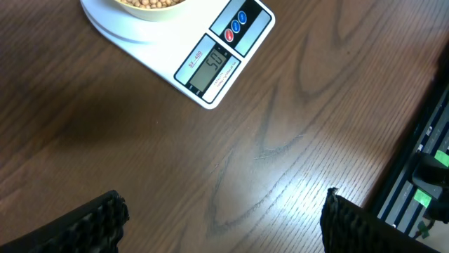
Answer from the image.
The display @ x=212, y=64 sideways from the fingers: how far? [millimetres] 16 left
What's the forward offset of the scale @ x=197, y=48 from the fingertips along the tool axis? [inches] 8.4
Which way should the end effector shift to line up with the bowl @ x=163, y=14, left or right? left
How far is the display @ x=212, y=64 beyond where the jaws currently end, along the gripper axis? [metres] 0.211
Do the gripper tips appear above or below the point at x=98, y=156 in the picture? below
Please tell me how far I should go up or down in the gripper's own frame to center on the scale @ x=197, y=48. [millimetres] 37 up
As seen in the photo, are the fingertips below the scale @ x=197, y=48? yes
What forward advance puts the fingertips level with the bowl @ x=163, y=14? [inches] 7.0
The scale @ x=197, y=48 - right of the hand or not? no
